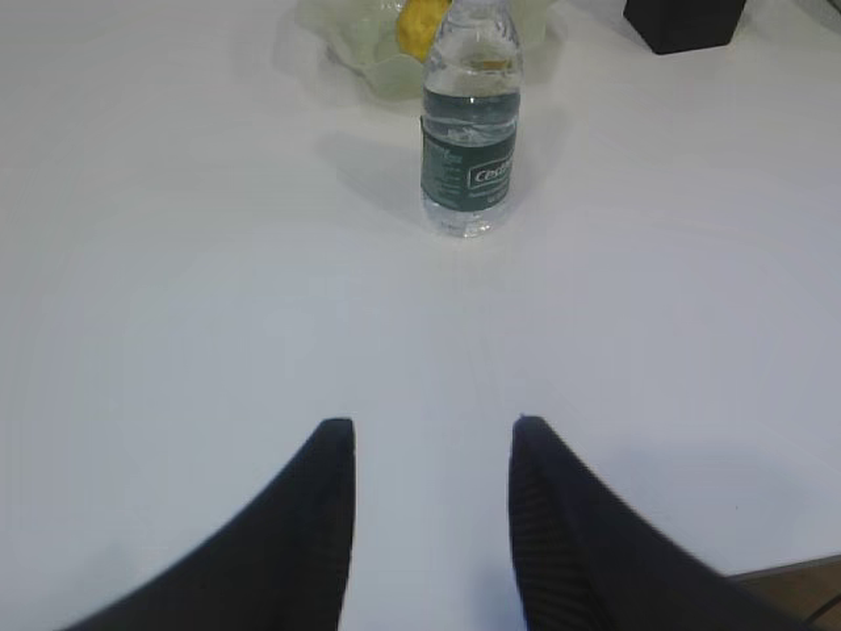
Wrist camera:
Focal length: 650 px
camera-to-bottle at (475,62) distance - 35.1 cm.
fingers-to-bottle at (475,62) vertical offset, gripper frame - Up by 6.3 cm.
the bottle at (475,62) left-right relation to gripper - Right.
